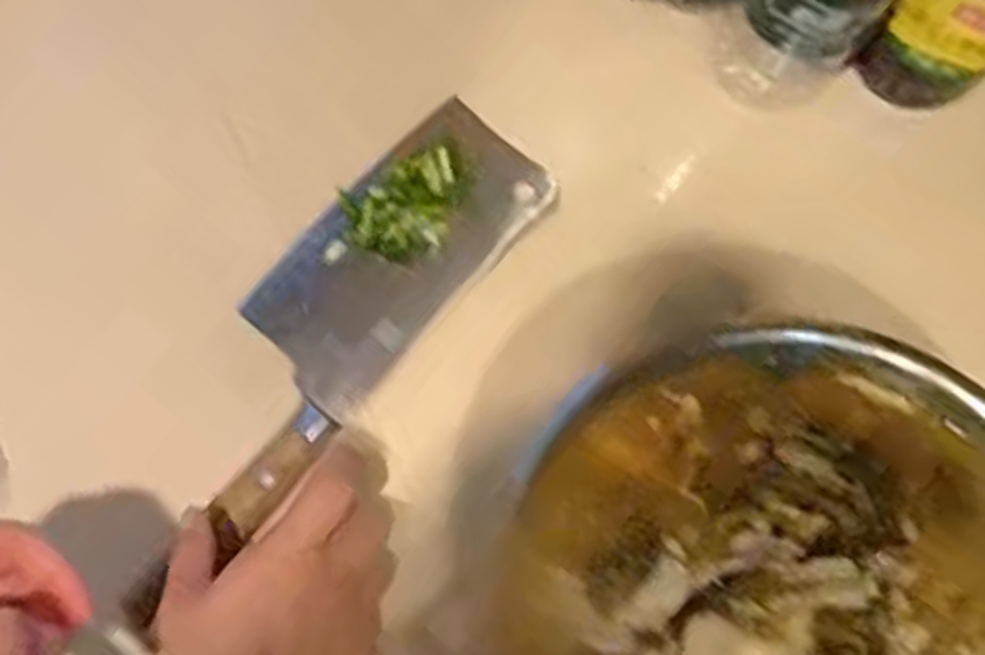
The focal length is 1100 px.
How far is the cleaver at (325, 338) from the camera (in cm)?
54.2
